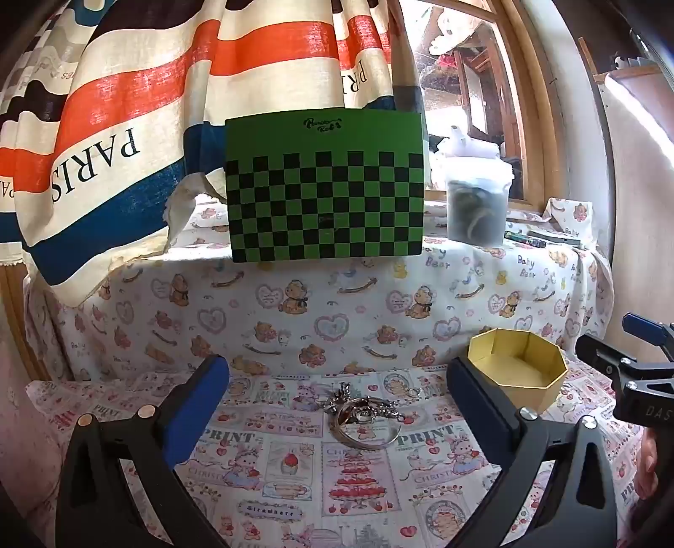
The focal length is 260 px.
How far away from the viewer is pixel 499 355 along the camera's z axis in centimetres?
28.2

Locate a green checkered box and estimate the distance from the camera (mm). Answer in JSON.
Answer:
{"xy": [324, 186], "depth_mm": 204}

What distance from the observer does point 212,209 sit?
1.108 feet

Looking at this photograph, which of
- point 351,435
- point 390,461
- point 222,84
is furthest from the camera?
point 222,84

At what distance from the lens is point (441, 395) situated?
0.772 ft

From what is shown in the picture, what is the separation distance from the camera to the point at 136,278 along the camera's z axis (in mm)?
240

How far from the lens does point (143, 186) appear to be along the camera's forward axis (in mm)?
213

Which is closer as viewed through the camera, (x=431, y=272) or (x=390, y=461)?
(x=390, y=461)

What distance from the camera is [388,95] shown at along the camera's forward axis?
0.822 ft

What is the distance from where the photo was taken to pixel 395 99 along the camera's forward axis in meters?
0.237

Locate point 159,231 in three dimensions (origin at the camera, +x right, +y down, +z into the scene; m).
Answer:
(-0.201, -0.057, 0.242)

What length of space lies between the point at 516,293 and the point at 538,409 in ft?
0.495

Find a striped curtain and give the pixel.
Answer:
(127,106)

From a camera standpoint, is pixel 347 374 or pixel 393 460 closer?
pixel 393 460

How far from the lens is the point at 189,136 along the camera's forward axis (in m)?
0.191

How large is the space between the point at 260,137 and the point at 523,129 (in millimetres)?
515

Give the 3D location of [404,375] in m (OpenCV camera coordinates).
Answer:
(0.078, 0.107, 0.275)

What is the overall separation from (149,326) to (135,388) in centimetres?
8.7

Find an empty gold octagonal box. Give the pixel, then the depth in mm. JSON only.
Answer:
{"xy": [518, 367], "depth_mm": 250}

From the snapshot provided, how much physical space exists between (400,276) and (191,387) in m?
0.217
